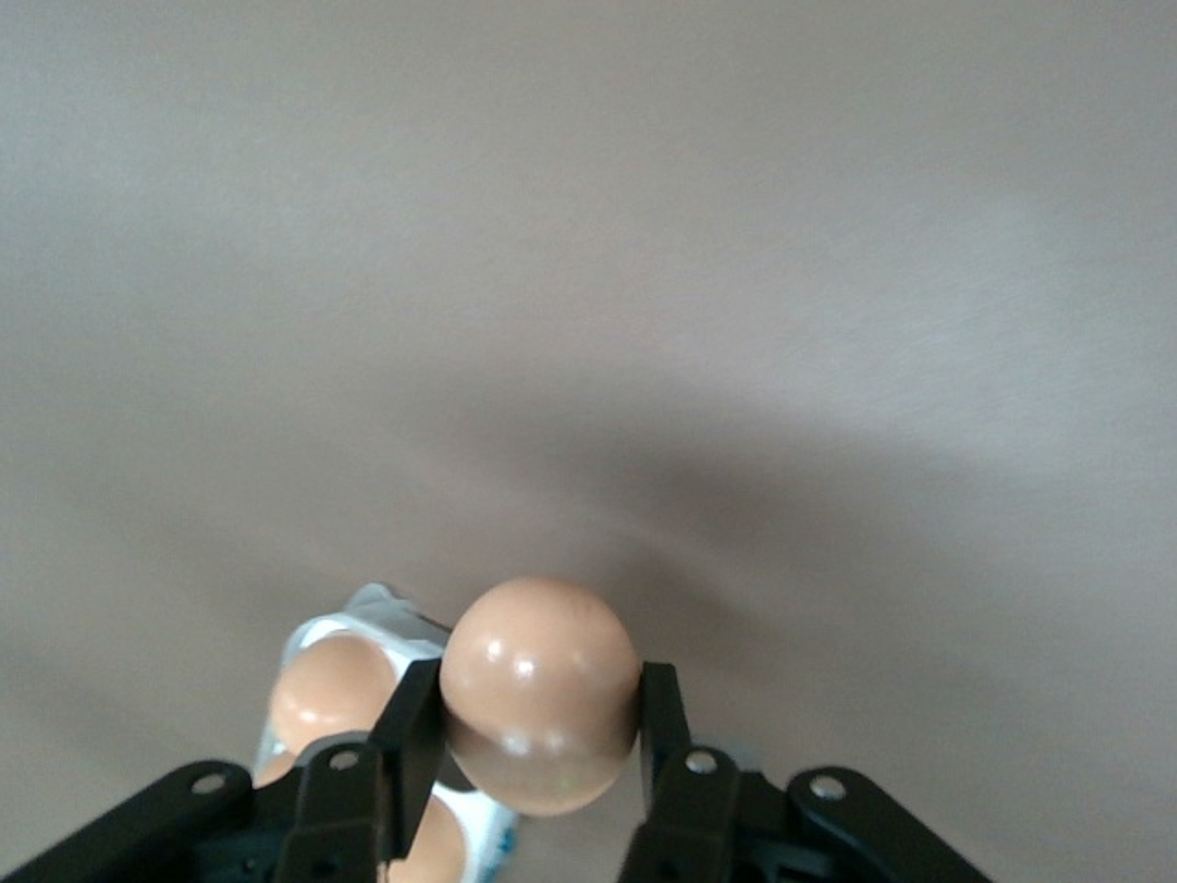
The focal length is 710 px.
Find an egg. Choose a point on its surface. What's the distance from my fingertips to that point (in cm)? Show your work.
Where the fingertips would meet: at (546, 703), depth ≈ 16.4 cm
Egg: at (541, 666), depth ≈ 14.8 cm
Ahead = object depth − fingertip depth = 14.8 − 16.4 = -1.6 cm
Right of the fingertips ≈ 0.0 cm
Down from the fingertips ≈ -1.4 cm
Straight-line distance = √(ahead² + right² + down²) = √((-1.6)² + 0.0² + (-1.4)²) = 2.1 cm
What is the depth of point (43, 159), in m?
0.35
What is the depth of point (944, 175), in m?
0.22
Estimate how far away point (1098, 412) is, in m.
0.21
